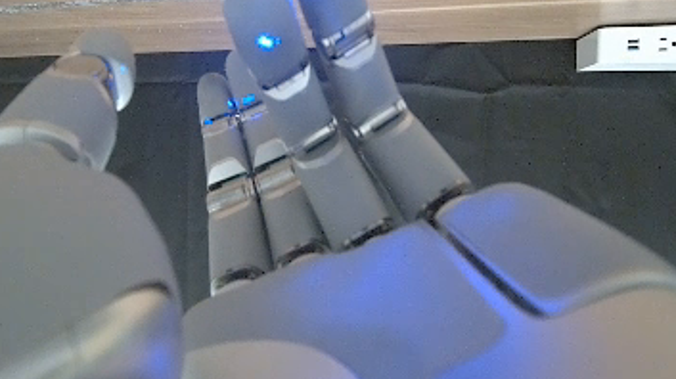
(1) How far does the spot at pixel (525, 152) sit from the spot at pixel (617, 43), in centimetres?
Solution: 16.8 centimetres.
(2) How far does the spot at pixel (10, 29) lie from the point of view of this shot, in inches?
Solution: 22.6 inches.
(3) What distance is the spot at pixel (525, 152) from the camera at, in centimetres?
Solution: 66.3 centimetres.
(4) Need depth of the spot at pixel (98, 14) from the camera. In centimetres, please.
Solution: 51.0 centimetres.
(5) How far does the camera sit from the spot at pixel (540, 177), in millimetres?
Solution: 661 millimetres.
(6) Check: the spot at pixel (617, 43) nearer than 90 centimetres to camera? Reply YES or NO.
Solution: YES.
